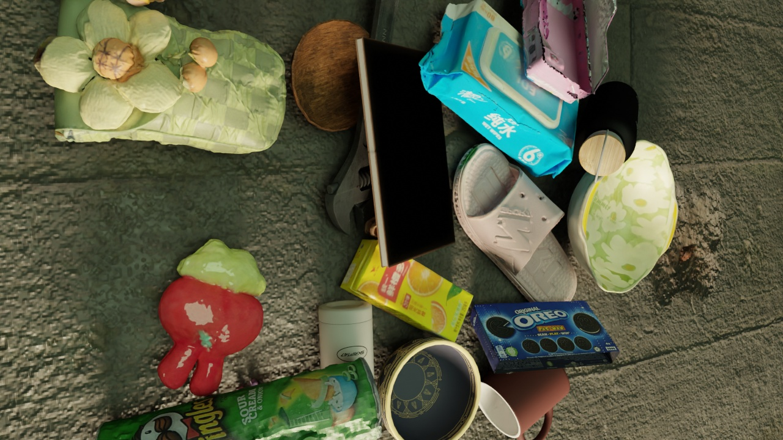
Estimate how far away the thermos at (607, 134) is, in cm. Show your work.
Opposite edges: (610, 81), (603, 176)
Physical size across the view ≈ 10.6 cm
Size in the image = √((610 - 603)² + (176 - 81)²) = 95 px
Focal length ≈ 560 px
Depth = focal length · physical size / size in the image = 560 · 10.6 / 95 = 62.5 cm
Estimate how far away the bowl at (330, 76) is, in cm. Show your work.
Opposite edges: (334, 20), (321, 129)
Physical size across the view ≈ 10.6 cm
Size in the image = √((334 - 321)² + (129 - 20)²) = 110 px
Depth = focal length · physical size / size in the image = 560 · 10.6 / 110 = 54.0 cm
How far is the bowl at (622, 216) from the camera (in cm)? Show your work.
Opposite edges: (636, 142), (636, 284)
Physical size across the view ≈ 18.0 cm
Size in the image = 284 - 142 = 142 px
Depth = focal length · physical size / size in the image = 560 · 18.0 / 142 = 71.0 cm
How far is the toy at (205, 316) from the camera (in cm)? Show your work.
Opposite edges: (245, 250), (171, 388)
Physical size across the view ≈ 13.7 cm
Size in the image = √((245 - 171)² + (388 - 250)²) = 157 px
Depth = focal length · physical size / size in the image = 560 · 13.7 / 157 = 48.9 cm
